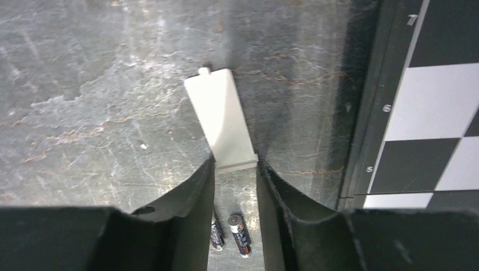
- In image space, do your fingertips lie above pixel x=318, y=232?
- Yes.
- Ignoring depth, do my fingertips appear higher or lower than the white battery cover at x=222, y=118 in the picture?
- Lower.
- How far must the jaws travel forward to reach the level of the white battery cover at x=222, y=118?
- 1.0cm.
